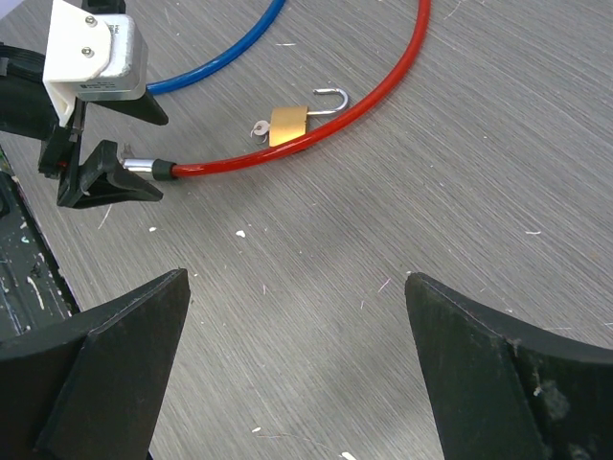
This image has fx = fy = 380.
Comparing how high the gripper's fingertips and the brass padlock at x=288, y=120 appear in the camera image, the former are lower.
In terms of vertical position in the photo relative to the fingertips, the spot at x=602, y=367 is further down.
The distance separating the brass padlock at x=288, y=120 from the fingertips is 11 inches.
